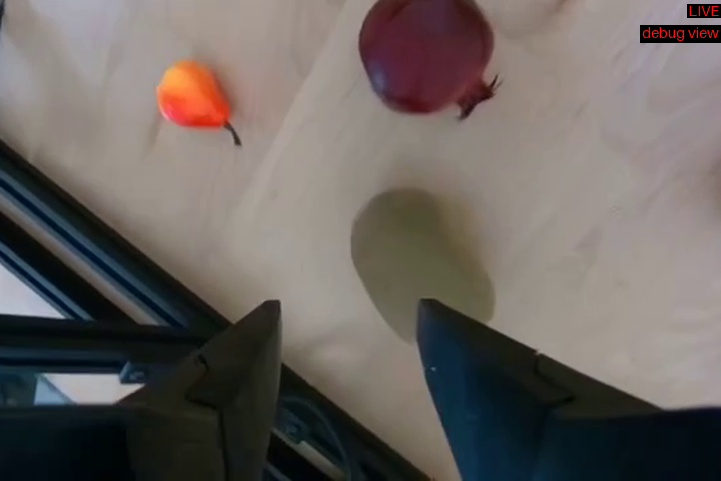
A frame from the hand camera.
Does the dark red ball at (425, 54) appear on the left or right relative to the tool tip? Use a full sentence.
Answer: Relative to the end effector, the dark red ball at (425, 54) falls on the right.
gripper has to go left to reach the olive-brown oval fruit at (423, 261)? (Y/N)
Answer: N
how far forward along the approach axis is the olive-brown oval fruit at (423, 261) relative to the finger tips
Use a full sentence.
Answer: Depth-wise, along the approach, the olive-brown oval fruit at (423, 261) lies in front of the fingers by 3.9 inches.
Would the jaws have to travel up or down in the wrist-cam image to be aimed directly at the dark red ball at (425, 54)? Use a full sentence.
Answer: In my own camera frame, to point at the dark red ball at (425, 54) I have to go up.
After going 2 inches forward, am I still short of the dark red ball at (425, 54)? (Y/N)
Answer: Y
